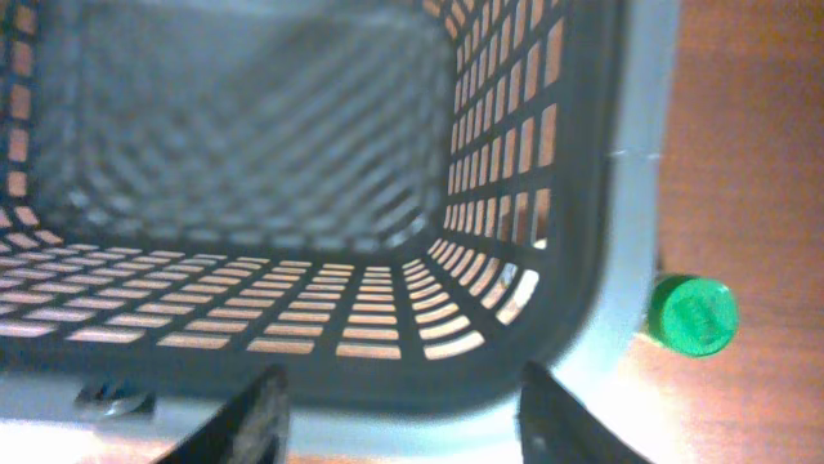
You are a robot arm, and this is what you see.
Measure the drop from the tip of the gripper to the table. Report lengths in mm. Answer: 314 mm
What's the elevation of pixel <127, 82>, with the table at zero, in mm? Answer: 24 mm
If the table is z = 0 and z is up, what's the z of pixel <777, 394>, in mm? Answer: 0 mm
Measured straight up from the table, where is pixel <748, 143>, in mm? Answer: 0 mm
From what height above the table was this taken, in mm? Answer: 408 mm
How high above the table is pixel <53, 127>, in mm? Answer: 30 mm
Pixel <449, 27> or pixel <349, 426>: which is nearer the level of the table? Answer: pixel <449, 27>
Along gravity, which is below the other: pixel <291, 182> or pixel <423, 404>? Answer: pixel <291, 182>
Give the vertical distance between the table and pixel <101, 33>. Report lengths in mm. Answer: 28 mm
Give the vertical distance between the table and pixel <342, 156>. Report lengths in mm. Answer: 24 mm
